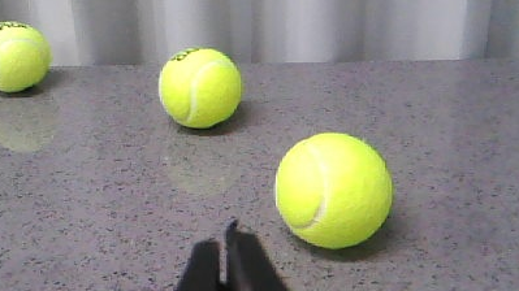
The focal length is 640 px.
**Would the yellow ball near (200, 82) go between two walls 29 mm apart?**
no

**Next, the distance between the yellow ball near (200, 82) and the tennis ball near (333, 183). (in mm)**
180 mm

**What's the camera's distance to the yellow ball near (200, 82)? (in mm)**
502 mm

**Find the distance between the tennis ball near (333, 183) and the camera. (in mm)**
351 mm

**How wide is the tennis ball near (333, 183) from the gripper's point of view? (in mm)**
66 mm

